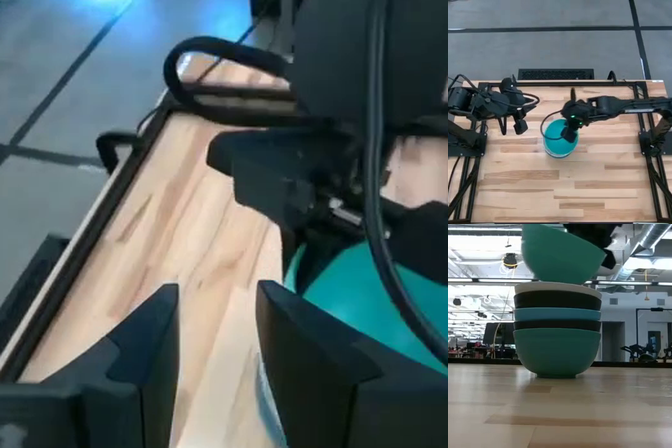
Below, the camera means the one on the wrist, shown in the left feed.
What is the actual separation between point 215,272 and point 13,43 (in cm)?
312.9

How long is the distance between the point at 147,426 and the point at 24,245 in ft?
6.234

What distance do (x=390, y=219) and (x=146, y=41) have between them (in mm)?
2743

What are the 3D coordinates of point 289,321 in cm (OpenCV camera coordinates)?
(1.2, 1.9, 8.3)

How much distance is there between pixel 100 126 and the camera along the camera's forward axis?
7.196ft

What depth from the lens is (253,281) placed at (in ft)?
1.854

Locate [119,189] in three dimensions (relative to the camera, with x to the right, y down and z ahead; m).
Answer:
(-0.175, -0.058, 0.685)

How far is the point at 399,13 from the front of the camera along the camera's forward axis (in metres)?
0.157

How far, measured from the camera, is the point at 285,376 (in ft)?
0.283

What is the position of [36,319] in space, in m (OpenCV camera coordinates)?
(-0.257, 0.131, 0.547)

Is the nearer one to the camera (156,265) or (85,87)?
(156,265)

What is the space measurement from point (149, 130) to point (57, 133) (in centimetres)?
167.7

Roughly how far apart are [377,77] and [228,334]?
411mm

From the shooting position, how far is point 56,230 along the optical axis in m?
1.782

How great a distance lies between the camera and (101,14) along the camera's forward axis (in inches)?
116.90

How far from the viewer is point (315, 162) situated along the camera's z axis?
0.736 feet

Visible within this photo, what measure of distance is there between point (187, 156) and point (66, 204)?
1331mm

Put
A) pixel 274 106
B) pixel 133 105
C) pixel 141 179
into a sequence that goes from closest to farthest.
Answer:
pixel 141 179 < pixel 274 106 < pixel 133 105

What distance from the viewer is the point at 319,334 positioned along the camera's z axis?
77 millimetres

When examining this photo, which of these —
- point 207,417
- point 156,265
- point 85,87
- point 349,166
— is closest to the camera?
point 349,166

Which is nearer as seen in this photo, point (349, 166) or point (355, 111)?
point (355, 111)

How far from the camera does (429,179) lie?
630mm

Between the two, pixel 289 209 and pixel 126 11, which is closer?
pixel 289 209
